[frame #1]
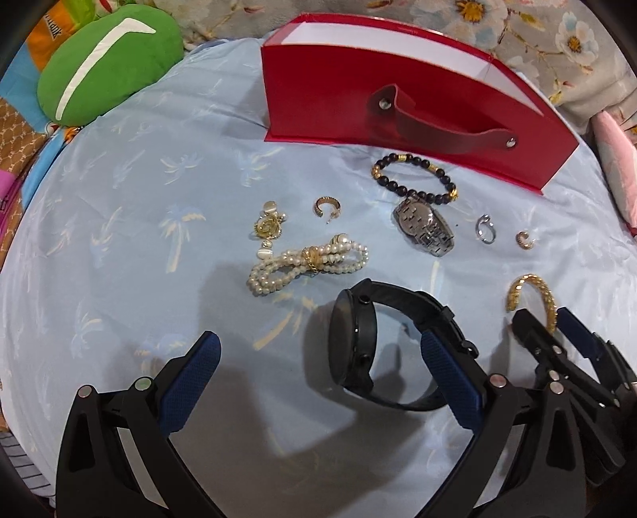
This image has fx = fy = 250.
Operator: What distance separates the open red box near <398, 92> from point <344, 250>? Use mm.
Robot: 117 millimeters
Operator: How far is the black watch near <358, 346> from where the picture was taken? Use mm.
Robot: 89 millimeters
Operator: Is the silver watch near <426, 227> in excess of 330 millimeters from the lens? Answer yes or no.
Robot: no
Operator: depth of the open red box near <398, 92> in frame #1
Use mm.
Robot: 134 millimeters
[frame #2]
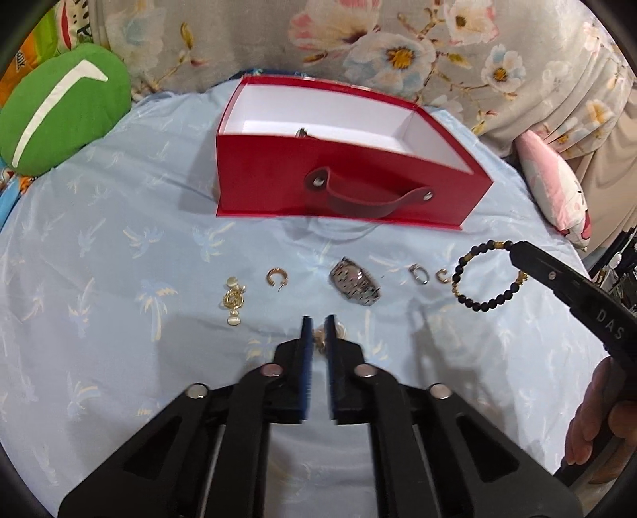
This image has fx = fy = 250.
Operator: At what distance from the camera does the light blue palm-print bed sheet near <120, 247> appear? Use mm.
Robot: 188 millimeters
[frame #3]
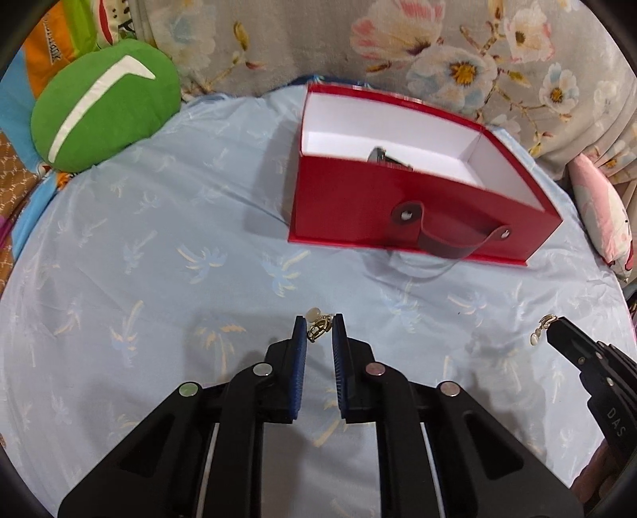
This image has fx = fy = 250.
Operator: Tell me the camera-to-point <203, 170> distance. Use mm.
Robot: 287 millimeters
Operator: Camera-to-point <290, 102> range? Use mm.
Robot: 393 millimeters
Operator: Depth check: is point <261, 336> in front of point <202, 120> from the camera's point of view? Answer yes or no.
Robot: yes
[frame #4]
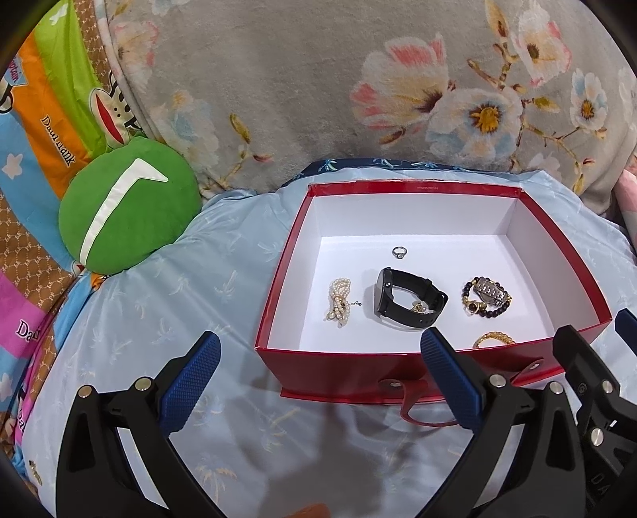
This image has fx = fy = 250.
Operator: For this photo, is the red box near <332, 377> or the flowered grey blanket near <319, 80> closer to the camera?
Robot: the red box
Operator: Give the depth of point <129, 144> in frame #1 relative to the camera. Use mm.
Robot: 214 millimeters
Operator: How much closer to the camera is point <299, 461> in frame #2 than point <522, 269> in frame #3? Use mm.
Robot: 123 millimeters
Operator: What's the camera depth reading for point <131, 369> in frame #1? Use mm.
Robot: 112 millimeters
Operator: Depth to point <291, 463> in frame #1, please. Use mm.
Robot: 96 millimeters
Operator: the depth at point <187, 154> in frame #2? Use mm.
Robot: 294 millimeters
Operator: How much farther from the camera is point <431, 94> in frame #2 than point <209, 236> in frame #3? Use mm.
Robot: 277 millimeters
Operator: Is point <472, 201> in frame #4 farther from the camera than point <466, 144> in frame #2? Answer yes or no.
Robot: no
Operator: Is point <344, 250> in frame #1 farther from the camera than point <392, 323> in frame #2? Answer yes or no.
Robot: no
